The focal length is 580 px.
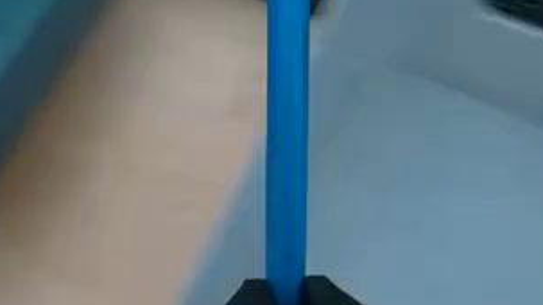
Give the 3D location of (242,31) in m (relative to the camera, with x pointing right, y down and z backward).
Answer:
(-0.014, -0.056, -0.276)

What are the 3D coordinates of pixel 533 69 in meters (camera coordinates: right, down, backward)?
(0.099, -0.031, -0.232)

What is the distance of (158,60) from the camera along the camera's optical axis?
0.891 ft

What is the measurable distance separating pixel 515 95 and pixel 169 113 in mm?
147

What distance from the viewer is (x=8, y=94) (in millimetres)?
229

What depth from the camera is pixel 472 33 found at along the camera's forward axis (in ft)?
0.751

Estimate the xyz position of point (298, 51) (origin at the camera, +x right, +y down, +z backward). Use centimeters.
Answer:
(0.4, -1.8, -10.4)

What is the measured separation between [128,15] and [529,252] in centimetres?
20.6

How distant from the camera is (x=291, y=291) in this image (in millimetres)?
102

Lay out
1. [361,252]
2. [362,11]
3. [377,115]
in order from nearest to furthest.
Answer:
[362,11]
[361,252]
[377,115]

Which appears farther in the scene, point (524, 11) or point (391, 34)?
point (391, 34)

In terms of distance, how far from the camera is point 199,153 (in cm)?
25.5

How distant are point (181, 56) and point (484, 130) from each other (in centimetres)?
13.8

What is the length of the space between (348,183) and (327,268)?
0.122ft

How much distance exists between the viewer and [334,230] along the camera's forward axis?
240 mm

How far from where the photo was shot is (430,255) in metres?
0.236

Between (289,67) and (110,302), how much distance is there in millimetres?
165

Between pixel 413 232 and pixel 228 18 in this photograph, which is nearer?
pixel 413 232

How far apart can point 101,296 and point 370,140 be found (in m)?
0.132

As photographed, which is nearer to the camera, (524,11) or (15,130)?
(524,11)

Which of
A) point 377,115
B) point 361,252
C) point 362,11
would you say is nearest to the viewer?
point 362,11

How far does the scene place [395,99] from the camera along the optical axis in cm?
26.2

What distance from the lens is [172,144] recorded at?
25.7 centimetres
